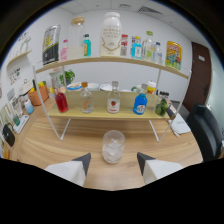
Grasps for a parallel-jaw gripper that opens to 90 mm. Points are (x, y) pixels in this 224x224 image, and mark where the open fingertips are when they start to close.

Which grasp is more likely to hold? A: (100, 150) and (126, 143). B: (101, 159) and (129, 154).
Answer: A

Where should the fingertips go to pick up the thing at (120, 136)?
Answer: [[99, 143], [127, 145]]

